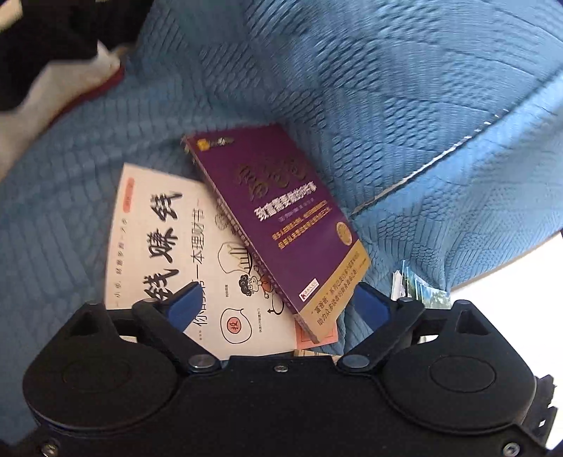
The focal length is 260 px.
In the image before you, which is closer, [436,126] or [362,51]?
[362,51]

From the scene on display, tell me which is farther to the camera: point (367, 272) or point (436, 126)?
point (367, 272)

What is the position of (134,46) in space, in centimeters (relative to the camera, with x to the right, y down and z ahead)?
(-14.4, -17.6, 19.1)

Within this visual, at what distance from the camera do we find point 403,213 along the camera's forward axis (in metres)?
0.299

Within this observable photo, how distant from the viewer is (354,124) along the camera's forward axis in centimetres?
25.6

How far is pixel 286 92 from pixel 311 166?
93 millimetres

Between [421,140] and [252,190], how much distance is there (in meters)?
0.184

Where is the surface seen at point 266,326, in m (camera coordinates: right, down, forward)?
(-0.009, 0.081, 0.196)

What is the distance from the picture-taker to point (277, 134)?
0.284m

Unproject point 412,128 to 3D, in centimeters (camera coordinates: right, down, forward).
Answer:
(13.8, -9.7, 23.7)

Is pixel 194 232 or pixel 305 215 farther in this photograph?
pixel 305 215

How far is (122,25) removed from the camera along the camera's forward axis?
158 mm

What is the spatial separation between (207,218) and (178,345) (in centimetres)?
14.3

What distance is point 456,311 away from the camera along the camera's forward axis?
7.7 cm

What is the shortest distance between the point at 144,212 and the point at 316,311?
0.159 meters

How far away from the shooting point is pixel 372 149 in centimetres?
26.8

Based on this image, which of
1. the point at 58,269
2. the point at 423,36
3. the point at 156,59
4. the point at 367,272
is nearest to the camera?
the point at 58,269

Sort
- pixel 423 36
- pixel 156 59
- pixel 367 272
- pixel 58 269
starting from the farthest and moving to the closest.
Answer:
pixel 367 272 > pixel 156 59 > pixel 423 36 > pixel 58 269

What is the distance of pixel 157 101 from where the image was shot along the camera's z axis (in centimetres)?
21.3

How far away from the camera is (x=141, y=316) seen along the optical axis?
7.9 cm

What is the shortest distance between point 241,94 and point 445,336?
0.263 meters

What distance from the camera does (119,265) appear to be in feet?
0.479
